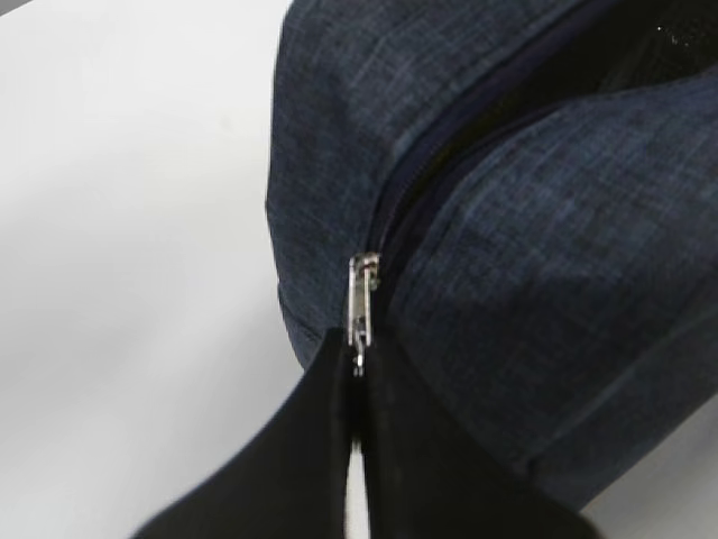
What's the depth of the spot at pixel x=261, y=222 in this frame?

About 349 mm.

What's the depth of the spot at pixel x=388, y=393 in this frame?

About 89 mm.

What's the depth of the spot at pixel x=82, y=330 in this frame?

About 314 mm.

